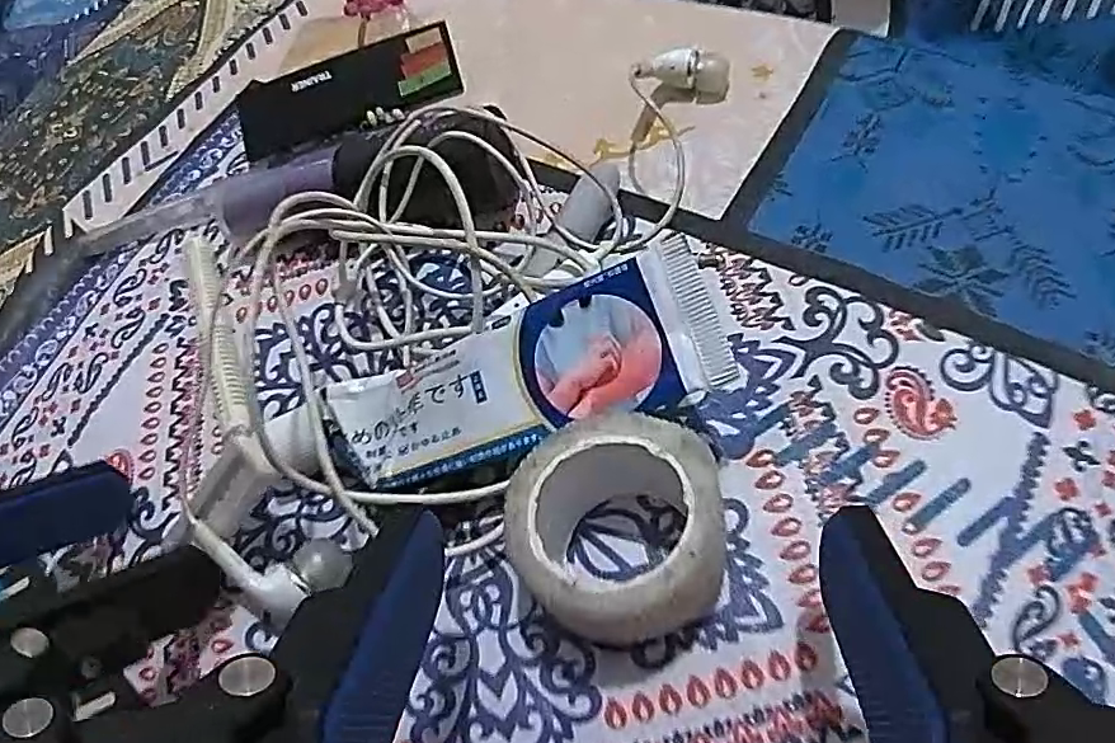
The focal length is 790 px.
Quick one: is the worn tape roll under 50 millimetres wide?

Yes.

distance from camera to the worn tape roll?

It's roughly 136 millimetres from the lens.

